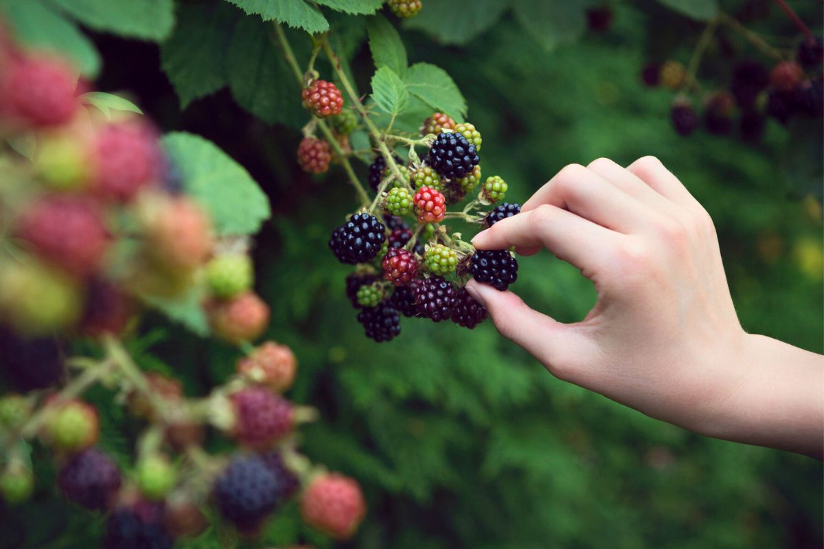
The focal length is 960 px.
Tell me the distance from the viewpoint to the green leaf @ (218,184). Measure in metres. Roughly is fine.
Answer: Depth: 0.27 metres.
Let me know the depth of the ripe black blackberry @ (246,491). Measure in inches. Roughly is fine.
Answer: 10 inches, roughly.
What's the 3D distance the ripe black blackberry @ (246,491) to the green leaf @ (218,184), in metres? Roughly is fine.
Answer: Straight line: 0.08 metres.
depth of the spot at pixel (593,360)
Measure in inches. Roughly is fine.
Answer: 15 inches.
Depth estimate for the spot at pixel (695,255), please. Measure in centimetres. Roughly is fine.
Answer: It's roughly 38 centimetres from the lens.
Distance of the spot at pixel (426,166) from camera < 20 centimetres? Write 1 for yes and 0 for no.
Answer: 0
